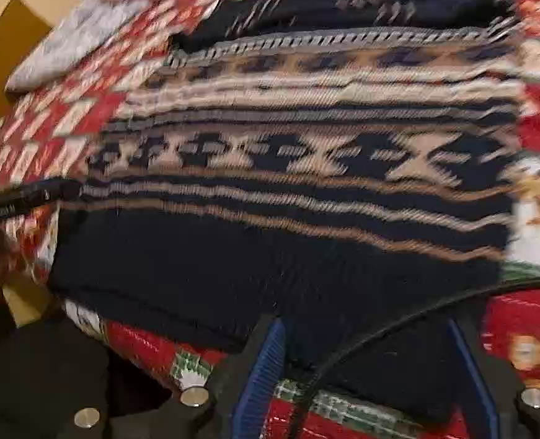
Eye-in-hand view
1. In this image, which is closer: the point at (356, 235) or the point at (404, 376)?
the point at (404, 376)
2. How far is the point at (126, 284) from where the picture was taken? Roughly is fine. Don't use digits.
two hundred eighty millimetres
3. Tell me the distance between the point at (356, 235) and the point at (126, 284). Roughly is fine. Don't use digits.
one hundred eighty millimetres
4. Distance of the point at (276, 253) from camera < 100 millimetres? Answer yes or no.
no
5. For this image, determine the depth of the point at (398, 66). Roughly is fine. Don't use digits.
three hundred six millimetres
